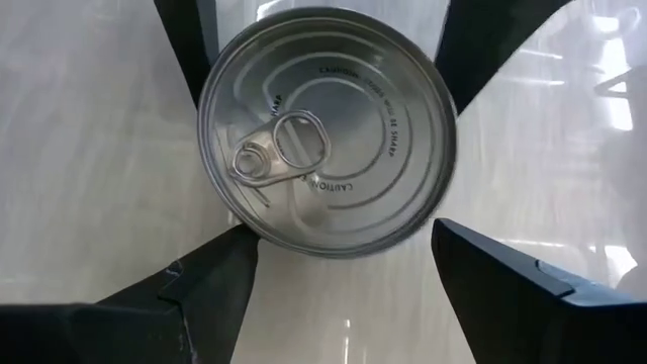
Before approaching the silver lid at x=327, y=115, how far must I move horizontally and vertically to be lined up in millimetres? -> Left 9 mm; up 40 mm
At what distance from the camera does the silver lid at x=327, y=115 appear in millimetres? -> 96 mm
